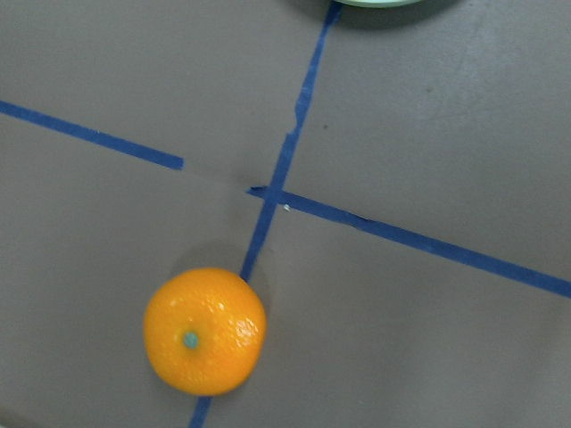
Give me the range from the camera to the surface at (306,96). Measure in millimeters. I'd say 295 millimeters.
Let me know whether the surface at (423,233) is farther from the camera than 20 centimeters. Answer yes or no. Yes.
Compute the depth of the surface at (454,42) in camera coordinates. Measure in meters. Roughly 0.282 meters.
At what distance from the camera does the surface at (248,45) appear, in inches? It's about 12.0 inches away.
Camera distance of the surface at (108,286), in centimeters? It's roughly 30.7 centimeters from the lens.
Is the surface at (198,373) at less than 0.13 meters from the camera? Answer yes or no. No.
